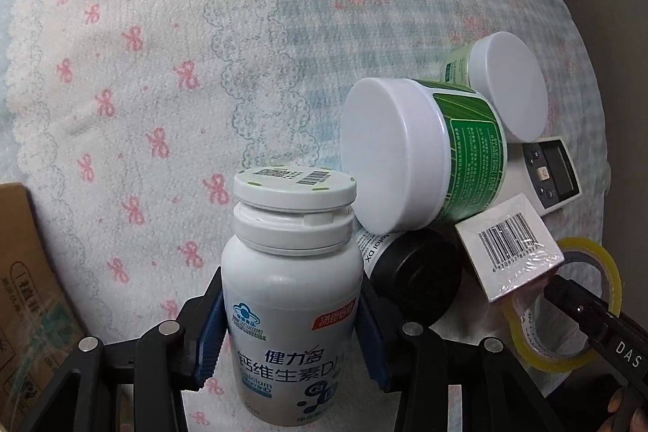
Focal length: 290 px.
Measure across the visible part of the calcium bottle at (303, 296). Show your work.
Physical size ~ 4.4 cm
Opposite edges: (223, 296), (359, 296)
Size in the image = 359 - 223 = 136 px
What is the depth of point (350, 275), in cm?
8.4
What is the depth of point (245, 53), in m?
0.131
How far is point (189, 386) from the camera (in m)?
0.064
